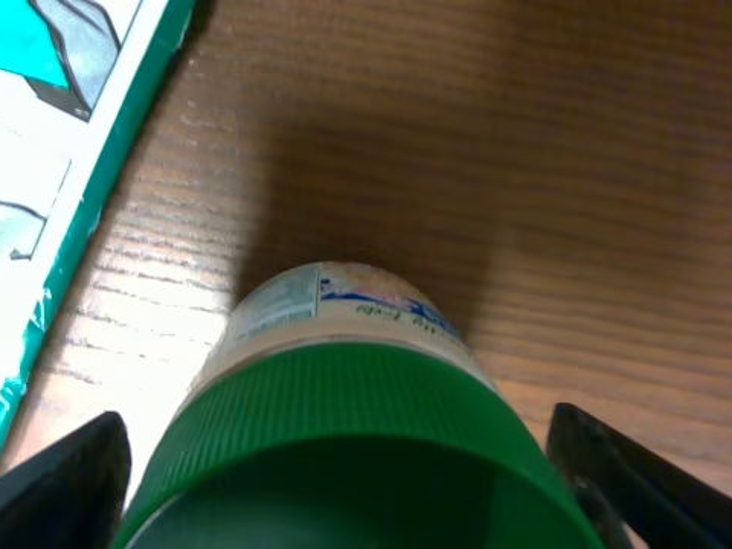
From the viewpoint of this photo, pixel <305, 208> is 129 mm away.
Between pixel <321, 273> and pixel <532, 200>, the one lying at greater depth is pixel <532, 200>.
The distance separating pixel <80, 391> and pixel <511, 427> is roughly 122 mm.
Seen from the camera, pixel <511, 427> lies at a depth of 69 mm.
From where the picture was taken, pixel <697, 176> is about 137 mm away.
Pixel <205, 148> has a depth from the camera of 124 mm.
